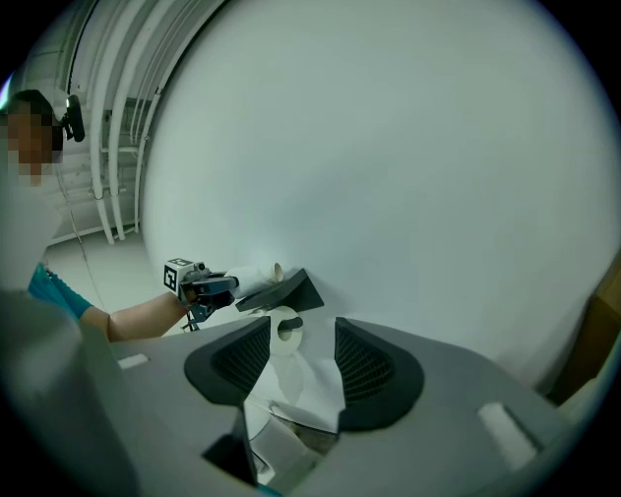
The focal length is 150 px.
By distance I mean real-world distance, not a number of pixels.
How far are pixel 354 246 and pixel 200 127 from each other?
0.661m

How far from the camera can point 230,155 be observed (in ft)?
1.097

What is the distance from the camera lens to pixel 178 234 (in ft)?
1.988

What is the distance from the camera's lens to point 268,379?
1.668 feet

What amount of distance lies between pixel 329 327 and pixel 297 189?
0.315m

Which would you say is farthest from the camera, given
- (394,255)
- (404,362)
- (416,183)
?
(394,255)

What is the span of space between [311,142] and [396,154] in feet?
0.497

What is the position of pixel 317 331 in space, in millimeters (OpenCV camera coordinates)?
(17, 209, 346)

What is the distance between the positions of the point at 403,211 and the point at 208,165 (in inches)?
21.71

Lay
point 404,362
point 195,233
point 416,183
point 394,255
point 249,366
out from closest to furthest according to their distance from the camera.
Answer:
point 404,362, point 249,366, point 416,183, point 394,255, point 195,233

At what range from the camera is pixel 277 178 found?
29.2 centimetres

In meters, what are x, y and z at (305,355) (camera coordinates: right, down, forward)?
(-0.015, 0.324, 0.390)

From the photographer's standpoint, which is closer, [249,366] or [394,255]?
[249,366]

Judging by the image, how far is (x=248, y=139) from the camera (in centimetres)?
29.9

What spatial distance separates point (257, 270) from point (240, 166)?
10.35 inches

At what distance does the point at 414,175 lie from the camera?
18.8 centimetres

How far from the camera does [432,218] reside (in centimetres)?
19.2

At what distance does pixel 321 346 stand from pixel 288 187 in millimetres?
401

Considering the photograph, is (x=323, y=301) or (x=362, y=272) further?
(x=323, y=301)

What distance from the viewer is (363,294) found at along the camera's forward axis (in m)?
0.273

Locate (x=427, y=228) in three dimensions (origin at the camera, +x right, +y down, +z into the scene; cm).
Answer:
(18.6, -3.1, 19.9)

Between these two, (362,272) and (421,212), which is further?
(362,272)

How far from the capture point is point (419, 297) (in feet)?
0.744
